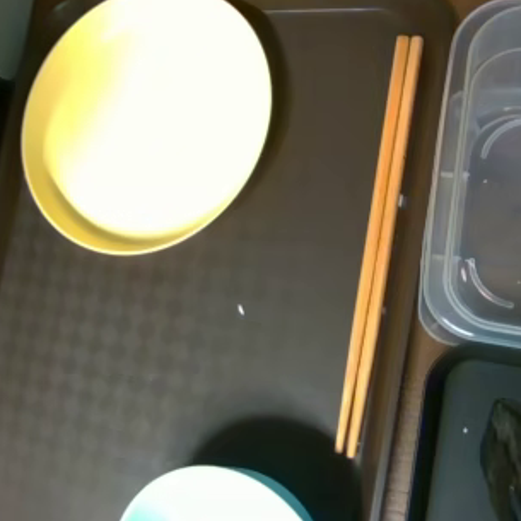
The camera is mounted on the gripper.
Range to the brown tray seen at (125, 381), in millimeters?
362 millimeters or so.
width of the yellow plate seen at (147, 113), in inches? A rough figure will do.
Roughly 7 inches.
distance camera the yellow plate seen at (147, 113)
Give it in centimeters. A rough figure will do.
Estimated at 38 centimeters.
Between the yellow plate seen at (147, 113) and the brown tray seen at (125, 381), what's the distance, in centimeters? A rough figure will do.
18 centimeters
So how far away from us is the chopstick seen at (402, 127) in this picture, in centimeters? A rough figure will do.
Approximately 31 centimeters.
